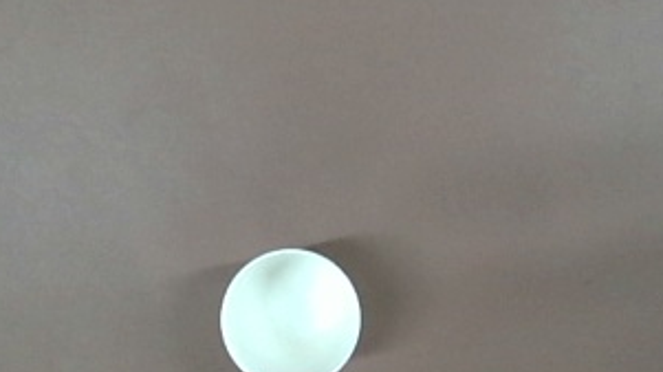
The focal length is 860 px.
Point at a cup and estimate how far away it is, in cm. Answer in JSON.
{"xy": [289, 315], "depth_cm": 54.4}
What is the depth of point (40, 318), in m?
0.545
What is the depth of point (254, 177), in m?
0.547
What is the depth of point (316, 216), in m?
0.549
